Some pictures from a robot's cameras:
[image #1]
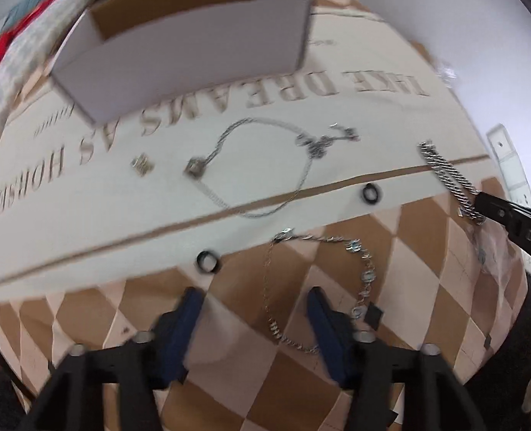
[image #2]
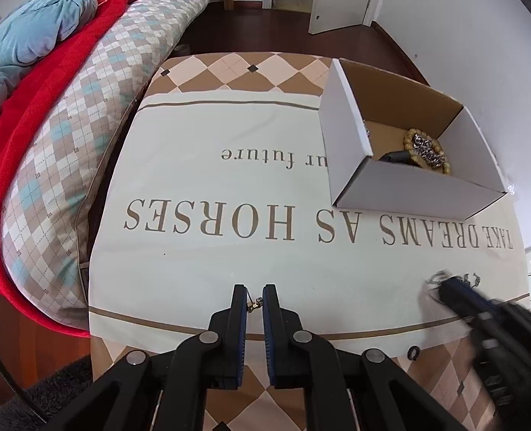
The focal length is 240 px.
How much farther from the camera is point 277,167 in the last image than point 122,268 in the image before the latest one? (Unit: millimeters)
84mm

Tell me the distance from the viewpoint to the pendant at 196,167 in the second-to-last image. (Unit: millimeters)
140mm

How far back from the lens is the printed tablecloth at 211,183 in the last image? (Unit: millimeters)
197mm

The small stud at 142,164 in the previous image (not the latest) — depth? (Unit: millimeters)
140mm

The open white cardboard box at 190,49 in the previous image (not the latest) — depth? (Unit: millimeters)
120mm

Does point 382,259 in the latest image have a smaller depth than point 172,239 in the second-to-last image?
No

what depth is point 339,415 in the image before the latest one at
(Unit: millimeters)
103mm

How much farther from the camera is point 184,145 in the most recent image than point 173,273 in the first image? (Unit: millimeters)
89mm

